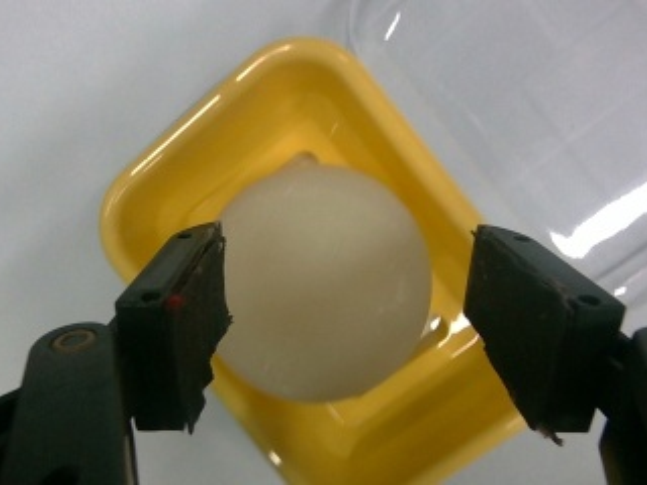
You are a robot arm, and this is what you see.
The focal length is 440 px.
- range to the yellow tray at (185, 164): 13.2 cm
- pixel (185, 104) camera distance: 15.9 cm
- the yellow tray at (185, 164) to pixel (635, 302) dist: 15.9 cm
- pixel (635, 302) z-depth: 15.6 cm
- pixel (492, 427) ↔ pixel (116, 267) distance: 12.1 cm
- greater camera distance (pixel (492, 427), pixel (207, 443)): Pixel (207, 443)
